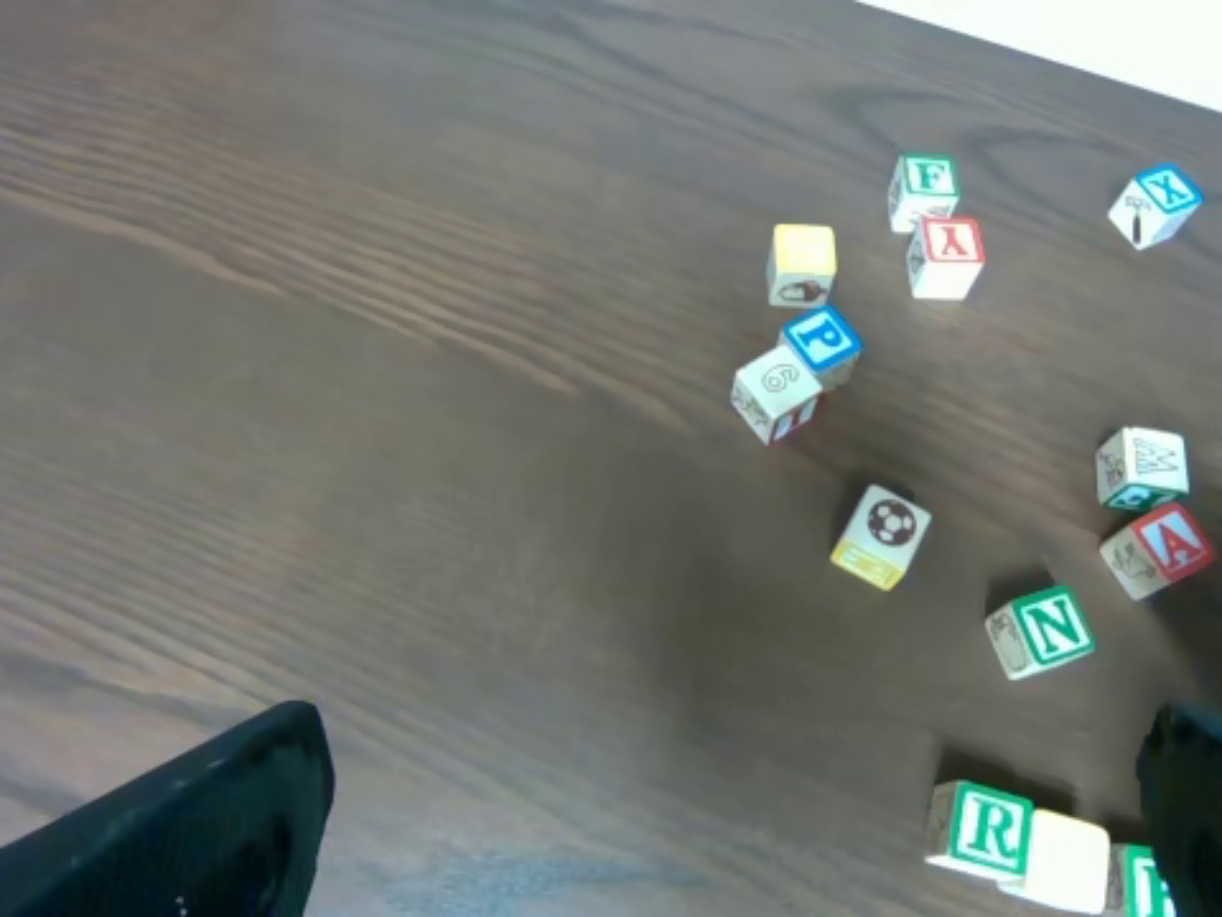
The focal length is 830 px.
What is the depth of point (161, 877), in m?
0.070
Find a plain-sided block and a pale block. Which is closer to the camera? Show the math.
Plain-sided block: pixel (884, 533), depth ≈ 35.4 cm
Pale block: pixel (805, 243), depth ≈ 42.0 cm
Compare the depths: 35.4 < 42.0
Closer to the camera: plain-sided block
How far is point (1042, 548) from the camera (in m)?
0.391
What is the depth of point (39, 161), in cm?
43.8
